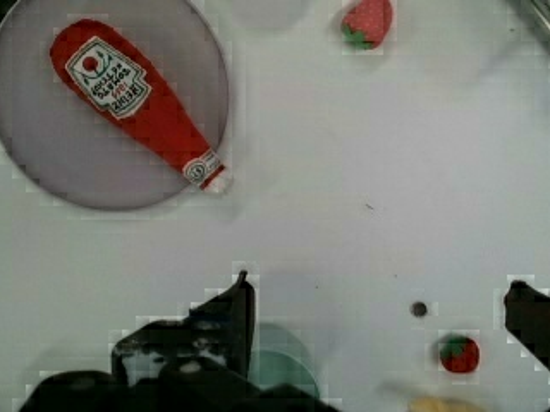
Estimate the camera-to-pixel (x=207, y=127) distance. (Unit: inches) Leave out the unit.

19.0

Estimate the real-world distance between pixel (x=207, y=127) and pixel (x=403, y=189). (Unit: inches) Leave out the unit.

7.8

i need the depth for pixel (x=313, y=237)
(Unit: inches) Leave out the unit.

20.2

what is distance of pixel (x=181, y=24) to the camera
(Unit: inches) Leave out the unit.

18.7

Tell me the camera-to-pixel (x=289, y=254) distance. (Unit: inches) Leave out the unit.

20.2

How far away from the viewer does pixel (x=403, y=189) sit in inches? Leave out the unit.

20.3

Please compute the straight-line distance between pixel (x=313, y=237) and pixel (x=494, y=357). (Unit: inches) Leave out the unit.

8.1

